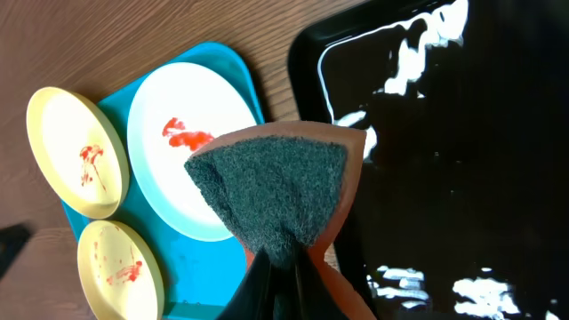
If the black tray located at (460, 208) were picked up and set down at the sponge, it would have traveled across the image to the left.
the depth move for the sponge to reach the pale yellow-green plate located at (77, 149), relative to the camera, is farther
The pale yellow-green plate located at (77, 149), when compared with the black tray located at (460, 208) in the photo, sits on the left.
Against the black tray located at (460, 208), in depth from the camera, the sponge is closer.
